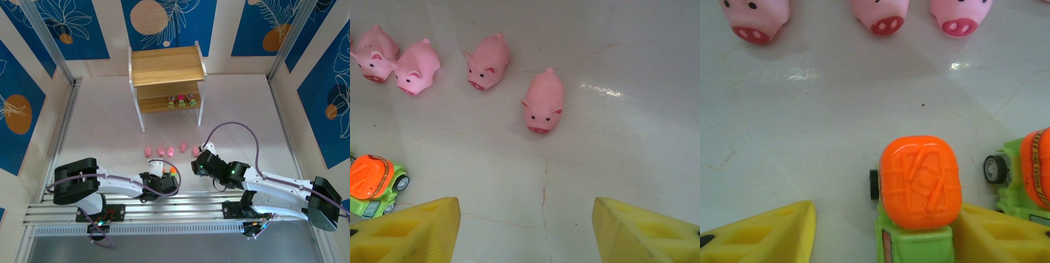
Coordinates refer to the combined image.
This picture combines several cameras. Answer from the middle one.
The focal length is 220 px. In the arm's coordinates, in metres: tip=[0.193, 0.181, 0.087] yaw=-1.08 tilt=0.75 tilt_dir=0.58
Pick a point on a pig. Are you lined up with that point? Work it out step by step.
Pig: at (542, 101)
Going straight down, the gripper lands at: (534, 202)
Gap right in the image ≈ 0.008 m
Gap up in the image ≈ 0.072 m
Image right, in the arm's axes = (cos(yaw), sin(yaw)) = (cos(-1.08), sin(-1.08)) = (0.471, -0.882)
Image up, in the arm's axes = (-sin(yaw), cos(yaw)) = (0.882, 0.471)
Move = gap right × image right + gap up × image up = 0.008 × (0.471, -0.882) + 0.072 × (0.882, 0.471) = (0.067, 0.027) m
New position = tip + move = (0.193, 0.181) + (0.067, 0.027) = (0.260, 0.208) m
Distance to move = √(0.067² + 0.027²) = 0.072 m
Lined up (within 0.02 m)? 0.072 ≥ 0.02, so no
